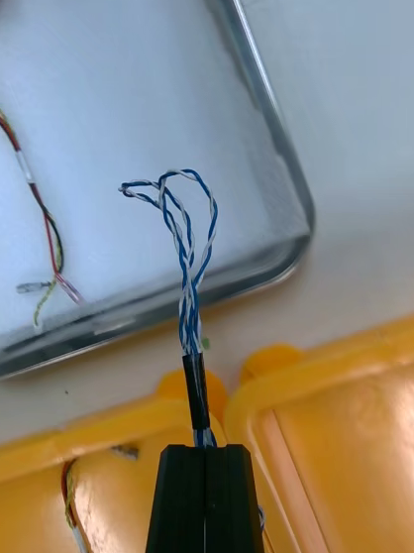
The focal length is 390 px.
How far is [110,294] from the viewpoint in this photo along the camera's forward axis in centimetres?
26.2

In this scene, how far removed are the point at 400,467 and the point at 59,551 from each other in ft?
0.850

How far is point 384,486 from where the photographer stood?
0.263 meters

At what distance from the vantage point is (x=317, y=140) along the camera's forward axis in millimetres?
240

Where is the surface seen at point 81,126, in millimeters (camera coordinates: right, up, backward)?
(-82, 98, -251)

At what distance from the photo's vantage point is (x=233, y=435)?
203mm

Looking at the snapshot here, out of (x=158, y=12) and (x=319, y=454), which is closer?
(x=158, y=12)

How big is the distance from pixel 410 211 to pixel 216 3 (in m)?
0.173

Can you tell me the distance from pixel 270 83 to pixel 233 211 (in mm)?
82

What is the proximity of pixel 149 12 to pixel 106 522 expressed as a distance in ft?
1.163

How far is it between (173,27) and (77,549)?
1.233ft

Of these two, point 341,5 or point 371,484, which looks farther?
point 371,484

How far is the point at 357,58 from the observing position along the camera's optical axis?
23.0 cm

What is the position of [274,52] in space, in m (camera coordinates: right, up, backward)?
(0.042, 0.138, -0.235)

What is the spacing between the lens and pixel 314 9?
9.00 inches

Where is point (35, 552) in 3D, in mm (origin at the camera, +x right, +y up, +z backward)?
(-133, -214, -305)

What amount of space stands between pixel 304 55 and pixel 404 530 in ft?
1.038

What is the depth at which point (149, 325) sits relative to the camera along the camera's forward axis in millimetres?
236

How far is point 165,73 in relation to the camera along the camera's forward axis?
24.0 centimetres

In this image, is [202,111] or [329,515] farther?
[329,515]

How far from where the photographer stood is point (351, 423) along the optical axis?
10.23 inches
